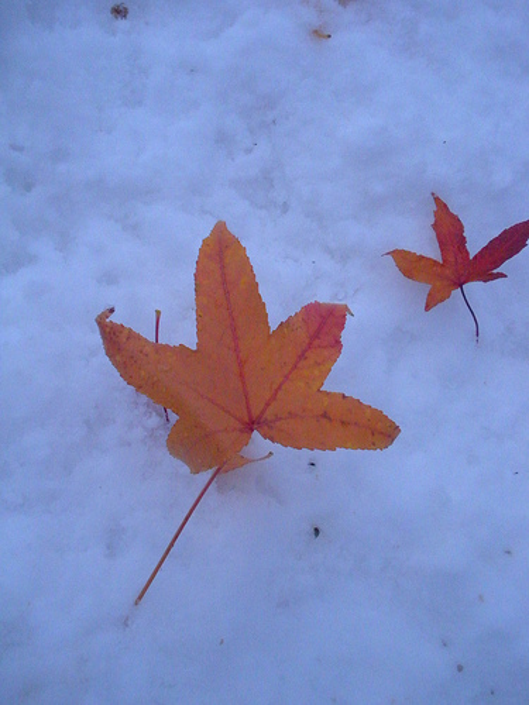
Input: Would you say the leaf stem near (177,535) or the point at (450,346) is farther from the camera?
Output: The point at (450,346).
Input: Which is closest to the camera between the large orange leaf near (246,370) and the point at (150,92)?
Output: The large orange leaf near (246,370).
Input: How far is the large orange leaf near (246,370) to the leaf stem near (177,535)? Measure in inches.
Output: 3 inches.
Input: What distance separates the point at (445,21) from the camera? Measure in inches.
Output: 14 inches.
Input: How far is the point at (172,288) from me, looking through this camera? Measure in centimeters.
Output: 32 centimeters.
